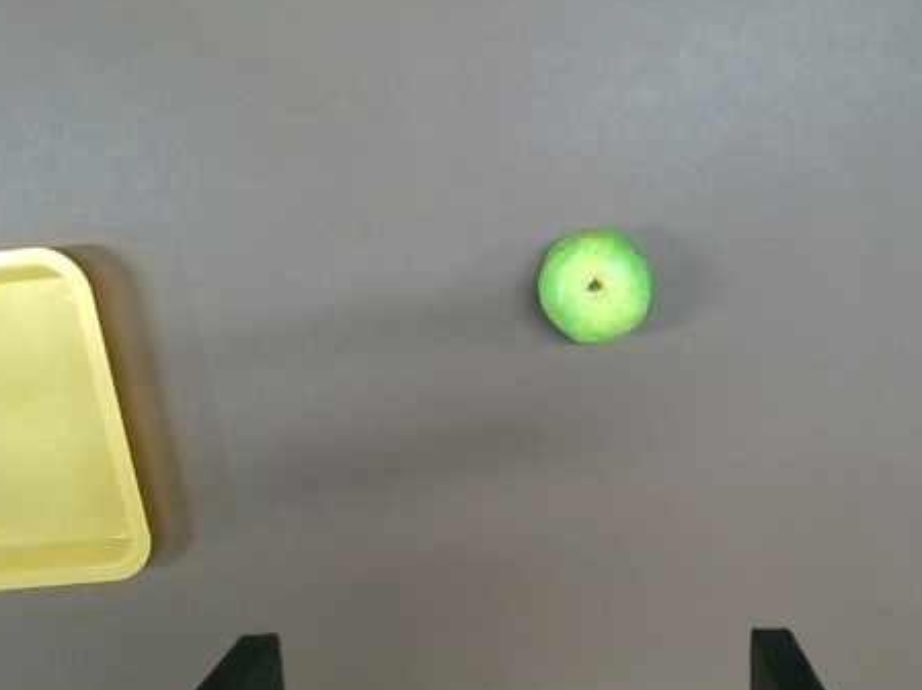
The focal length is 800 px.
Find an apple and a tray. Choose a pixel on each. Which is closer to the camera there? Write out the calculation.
Apple: at (594, 282), depth: about 51.5 cm
Tray: at (23, 491), depth: about 63.8 cm
Comparison: 51.5 < 63.8
Answer: apple
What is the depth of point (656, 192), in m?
0.56
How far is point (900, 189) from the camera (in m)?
0.55
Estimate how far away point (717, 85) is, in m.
0.55
